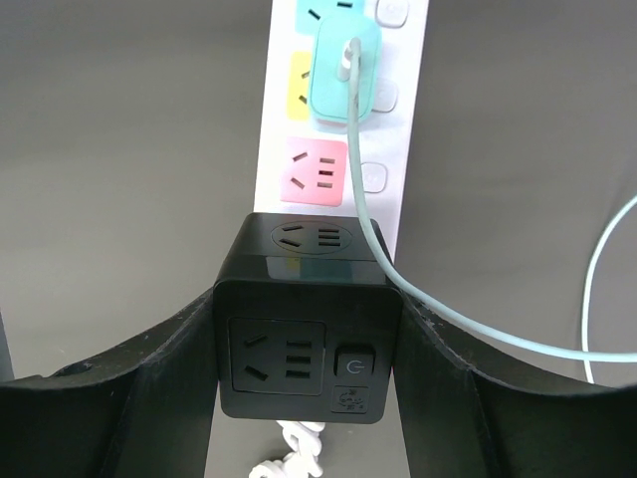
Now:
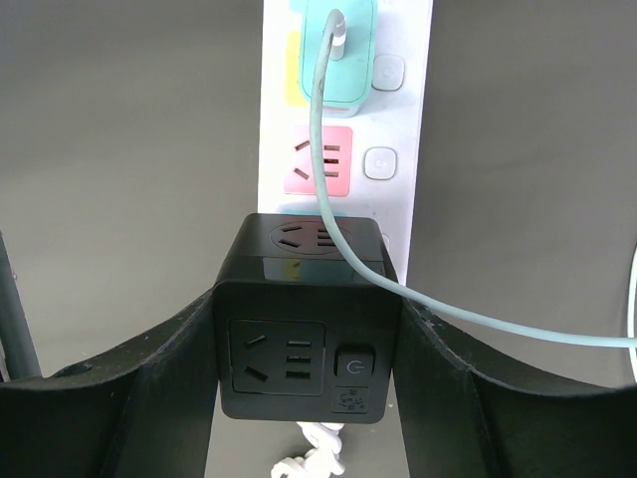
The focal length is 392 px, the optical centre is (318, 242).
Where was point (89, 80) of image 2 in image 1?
[90, 80]
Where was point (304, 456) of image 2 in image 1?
[282, 459]
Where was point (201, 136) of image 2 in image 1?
[199, 142]
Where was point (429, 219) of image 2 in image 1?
[411, 232]
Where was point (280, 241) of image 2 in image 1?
[280, 240]
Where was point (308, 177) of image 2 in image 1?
[303, 187]
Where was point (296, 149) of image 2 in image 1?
[293, 160]
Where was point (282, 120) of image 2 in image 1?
[282, 132]
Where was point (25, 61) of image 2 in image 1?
[25, 57]
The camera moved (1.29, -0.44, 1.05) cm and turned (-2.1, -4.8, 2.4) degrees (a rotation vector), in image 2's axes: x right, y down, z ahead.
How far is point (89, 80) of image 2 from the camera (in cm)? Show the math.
In image 1: (90, 80)
Lens distortion: small
With the camera's turn undone = (90, 80) rotated by (2.1, 4.8, -2.4) degrees = (122, 79)
Shift in x = 122 − 89 = 33 px
Pixels from centre = 122 − 318 = -196 px
Depth = (focal length × move right − pixels from centre × move ahead) ÷ shift = (392 × 1.29 − (-196) × 1.05) ÷ 33 = (505.68 − (-205.8)) ÷ 33 = 711.48 ÷ 33 = 21.6 cm
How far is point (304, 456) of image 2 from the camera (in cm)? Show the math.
In image 1: (282, 459)
Lens distortion: small
With the camera's turn undone = (282, 459) rotated by (2.1, 4.8, -2.4) degrees = (324, 441)
Shift in x = 324 − 304 = 20 px
Pixels from centre = 324 − 318 = 6 px
Depth = (focal length × move right − pixels from centre × move ahead) ÷ shift = (392 × 1.29 − 6 × 1.05) ÷ 20 = (505.68 − 6.3) ÷ 20 = 499.38 ÷ 20 = 25.0 cm
